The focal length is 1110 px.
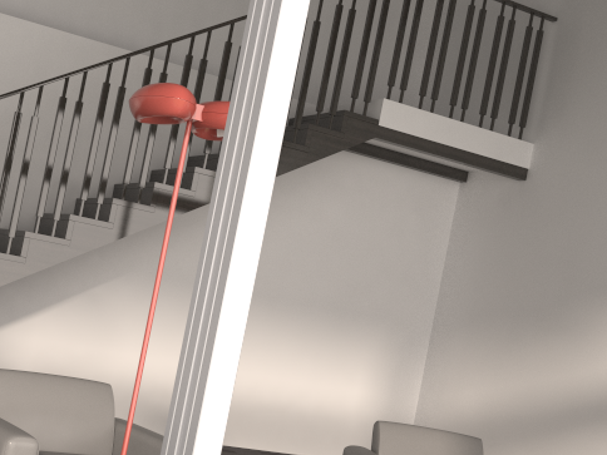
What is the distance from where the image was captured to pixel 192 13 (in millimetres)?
10175

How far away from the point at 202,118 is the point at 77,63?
577cm

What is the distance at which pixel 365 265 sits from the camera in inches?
389

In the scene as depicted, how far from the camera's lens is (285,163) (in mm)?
8415

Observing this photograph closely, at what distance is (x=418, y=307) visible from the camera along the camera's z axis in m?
10.1

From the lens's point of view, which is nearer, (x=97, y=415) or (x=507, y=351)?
(x=97, y=415)

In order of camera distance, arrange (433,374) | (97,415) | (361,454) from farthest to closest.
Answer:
1. (433,374)
2. (361,454)
3. (97,415)

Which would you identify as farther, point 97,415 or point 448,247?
point 448,247

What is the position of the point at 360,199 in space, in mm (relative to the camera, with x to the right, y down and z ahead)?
(505, -241, 9836)

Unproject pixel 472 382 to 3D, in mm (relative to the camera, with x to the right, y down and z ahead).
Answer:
(1447, 1334, 9461)

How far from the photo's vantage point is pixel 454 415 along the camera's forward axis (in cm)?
958

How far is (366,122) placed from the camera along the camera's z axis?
28.6ft

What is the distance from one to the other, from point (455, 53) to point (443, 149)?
211 centimetres

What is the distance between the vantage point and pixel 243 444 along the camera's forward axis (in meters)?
9.38

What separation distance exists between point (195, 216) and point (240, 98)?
23.2 ft

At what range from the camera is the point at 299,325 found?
959cm

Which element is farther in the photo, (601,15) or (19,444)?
(601,15)

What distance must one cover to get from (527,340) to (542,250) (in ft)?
2.44

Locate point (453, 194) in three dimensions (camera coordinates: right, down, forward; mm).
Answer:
(1383, -298, 10262)

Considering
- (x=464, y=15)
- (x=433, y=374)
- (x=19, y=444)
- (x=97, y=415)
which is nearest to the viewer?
(x=19, y=444)

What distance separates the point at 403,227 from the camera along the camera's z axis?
10030mm

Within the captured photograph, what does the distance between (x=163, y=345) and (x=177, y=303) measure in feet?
1.17

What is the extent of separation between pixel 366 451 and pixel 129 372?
3347mm
